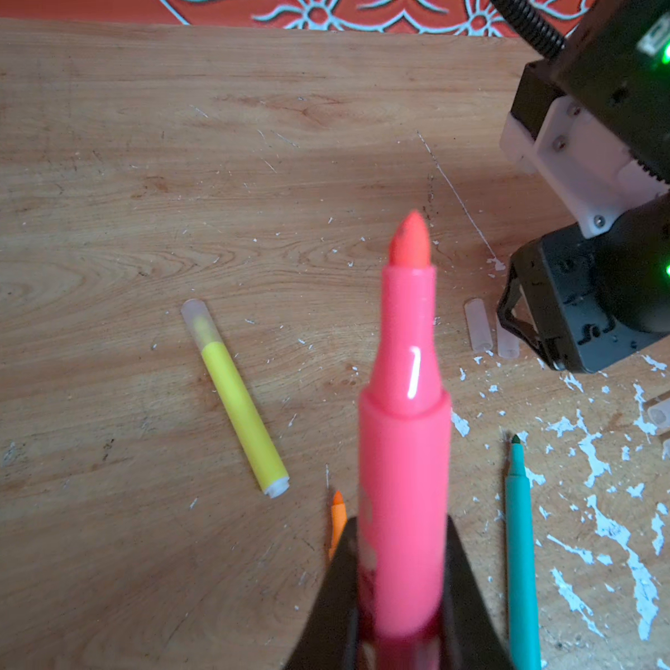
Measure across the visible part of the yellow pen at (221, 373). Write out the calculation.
Real span: about 13.8 cm
Edge pixels: (186, 301), (280, 493)
Span in the image = sqrt((280 - 186)^2 + (493 - 301)^2) = 214 px
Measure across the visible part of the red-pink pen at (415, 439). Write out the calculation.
Real span: about 1.3 cm
Edge pixels: (359, 439), (449, 440)
Span in the image = sqrt((449 - 359)^2 + (440 - 439)^2) = 90 px
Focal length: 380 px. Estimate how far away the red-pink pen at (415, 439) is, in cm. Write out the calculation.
Distance from the camera = focal length * real span / span in the image = 380 * 1.3 / 90 = 5.5 cm
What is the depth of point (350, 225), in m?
0.327
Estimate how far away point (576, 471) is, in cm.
25.3
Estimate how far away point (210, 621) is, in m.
0.189
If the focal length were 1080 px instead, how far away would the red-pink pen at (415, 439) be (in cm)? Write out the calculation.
Distance from the camera = focal length * real span / span in the image = 1080 * 1.3 / 90 = 15.6 cm
